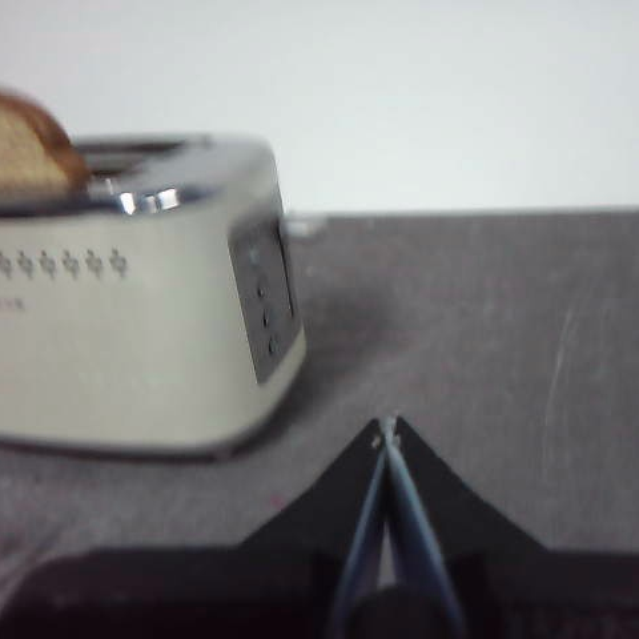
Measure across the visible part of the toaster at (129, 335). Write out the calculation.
Real span ≈ 20.4 cm
Opposite edges: (129, 140), (129, 450)
Span in pixels = 450 - 140 = 310 px
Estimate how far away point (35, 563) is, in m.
0.325
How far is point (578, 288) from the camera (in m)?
0.569
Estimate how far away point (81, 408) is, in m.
0.364
